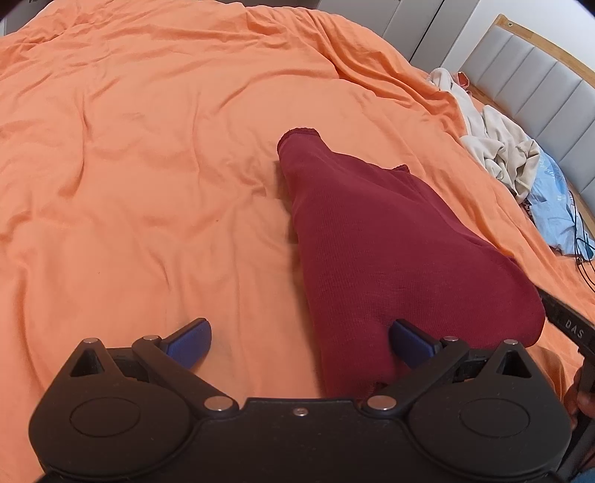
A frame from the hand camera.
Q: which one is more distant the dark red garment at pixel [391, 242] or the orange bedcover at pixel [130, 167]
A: The orange bedcover lies farther out.
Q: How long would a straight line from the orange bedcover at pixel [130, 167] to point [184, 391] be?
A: About 11.1 in, straight-line.
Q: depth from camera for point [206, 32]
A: The depth is 20.9 in.
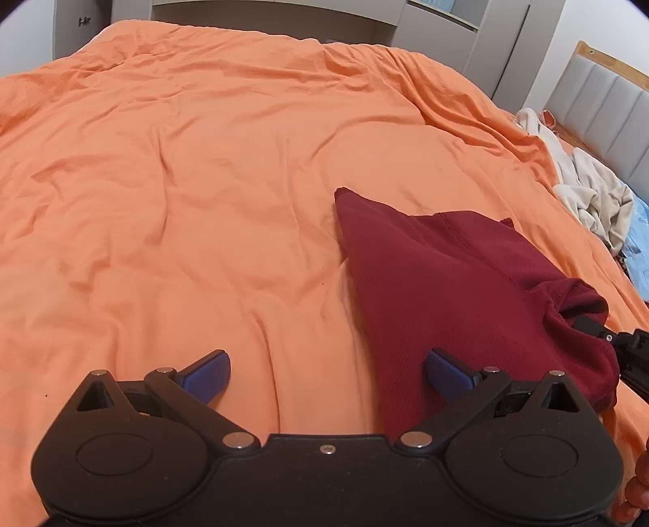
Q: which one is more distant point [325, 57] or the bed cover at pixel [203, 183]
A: Point [325, 57] lies farther out.
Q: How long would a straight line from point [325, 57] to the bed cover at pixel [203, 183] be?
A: About 23.9 in, straight-line.
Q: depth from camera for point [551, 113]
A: The depth is 41.4 in.
